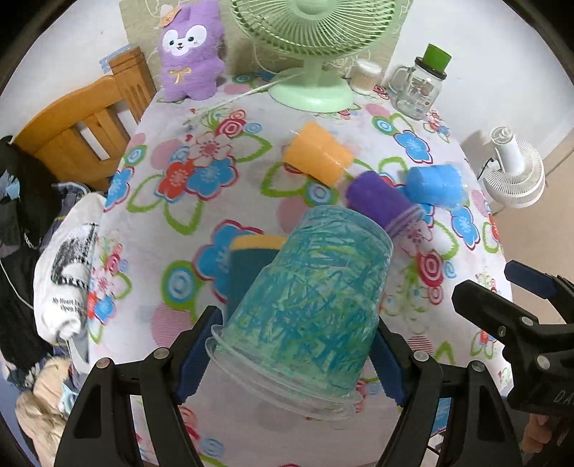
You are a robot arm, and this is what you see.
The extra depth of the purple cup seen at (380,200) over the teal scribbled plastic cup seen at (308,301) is 14.2 cm.
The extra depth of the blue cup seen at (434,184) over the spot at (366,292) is 16.2 cm.
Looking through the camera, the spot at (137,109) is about 35.5 cm away.
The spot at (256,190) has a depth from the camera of 27.4 cm.
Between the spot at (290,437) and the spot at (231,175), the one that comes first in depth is the spot at (290,437).
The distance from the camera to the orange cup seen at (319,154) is 23.7 cm.
